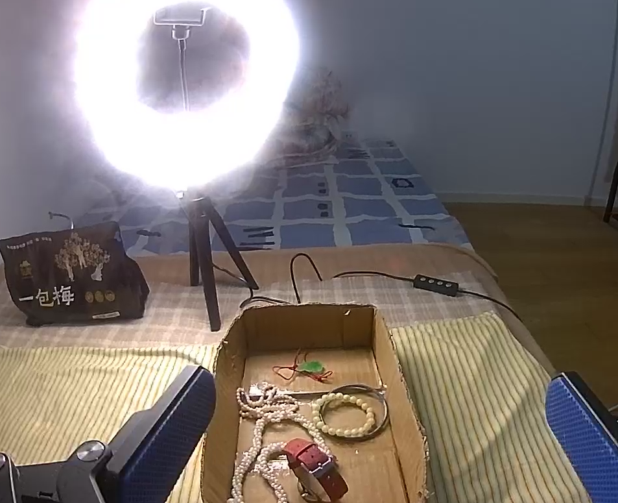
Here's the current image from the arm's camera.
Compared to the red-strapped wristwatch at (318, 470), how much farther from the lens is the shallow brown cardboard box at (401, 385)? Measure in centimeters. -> 7.8 centimeters
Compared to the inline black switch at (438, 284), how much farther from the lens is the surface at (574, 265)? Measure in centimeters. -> 68.1 centimeters
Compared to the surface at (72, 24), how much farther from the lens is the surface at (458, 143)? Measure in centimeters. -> 86.9 centimeters
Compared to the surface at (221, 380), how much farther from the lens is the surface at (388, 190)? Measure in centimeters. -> 69.2 centimeters
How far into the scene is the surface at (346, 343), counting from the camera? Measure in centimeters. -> 47.7 centimeters
